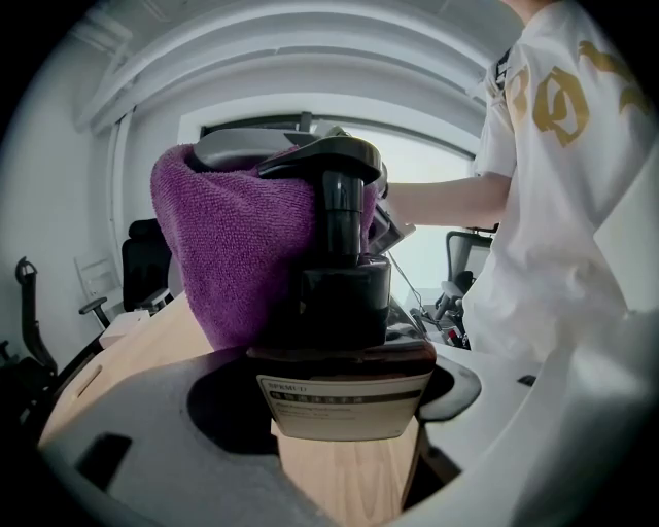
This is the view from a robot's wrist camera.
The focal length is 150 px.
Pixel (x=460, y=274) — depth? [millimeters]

896 millimeters

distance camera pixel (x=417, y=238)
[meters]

1.287 meters

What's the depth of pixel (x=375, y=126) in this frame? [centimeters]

98.4 centimeters

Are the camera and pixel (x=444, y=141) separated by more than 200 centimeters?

no

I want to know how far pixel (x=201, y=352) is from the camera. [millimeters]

248 millimeters

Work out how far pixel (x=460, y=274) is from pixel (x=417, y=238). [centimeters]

50.9 centimeters

